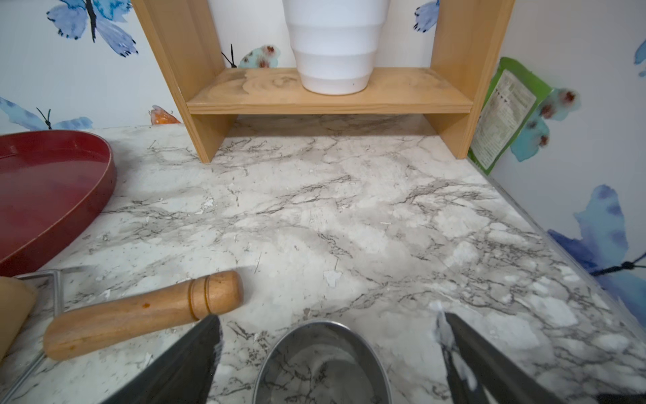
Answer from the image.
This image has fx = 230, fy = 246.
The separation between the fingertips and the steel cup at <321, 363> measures seventy-six millimetres.
